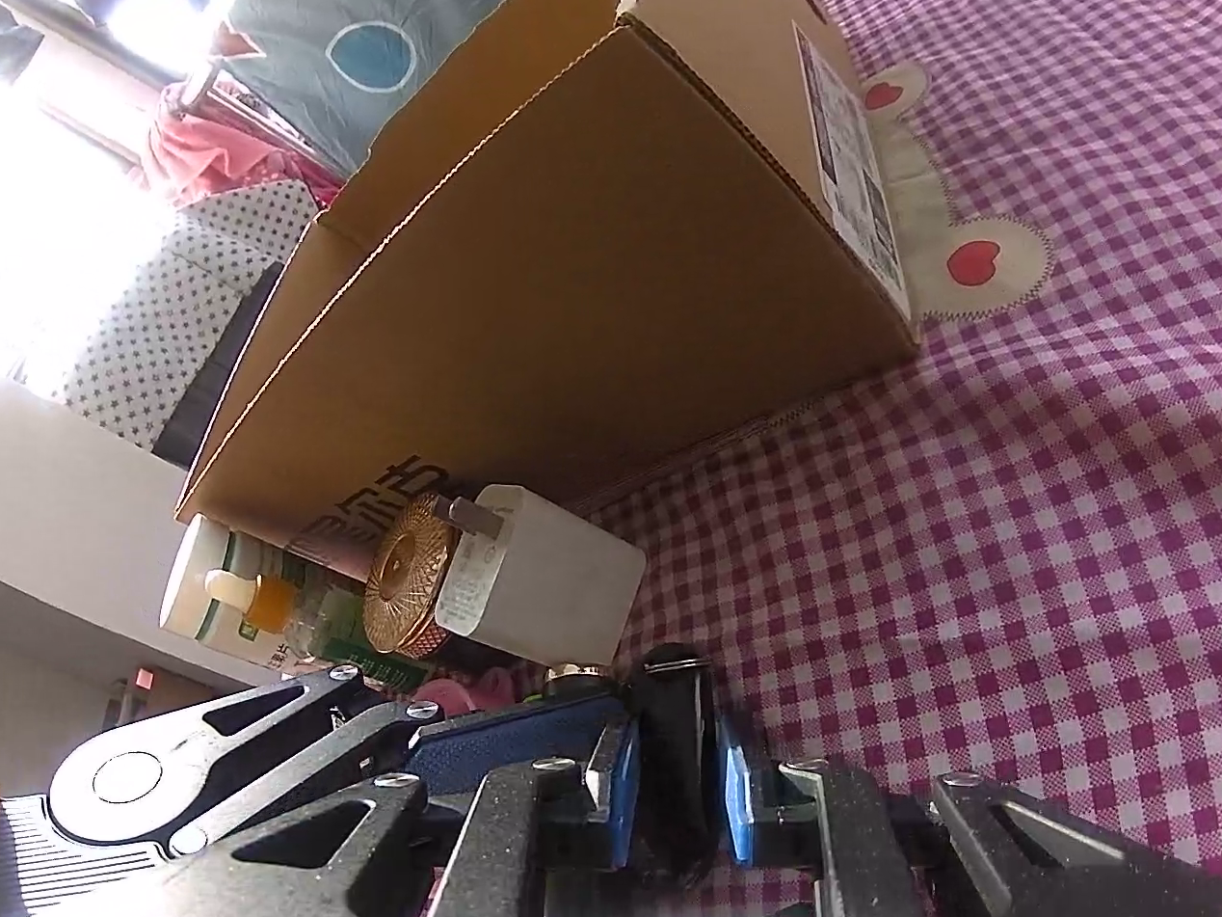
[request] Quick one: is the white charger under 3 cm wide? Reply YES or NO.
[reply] NO
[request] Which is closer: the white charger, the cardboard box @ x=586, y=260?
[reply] the cardboard box
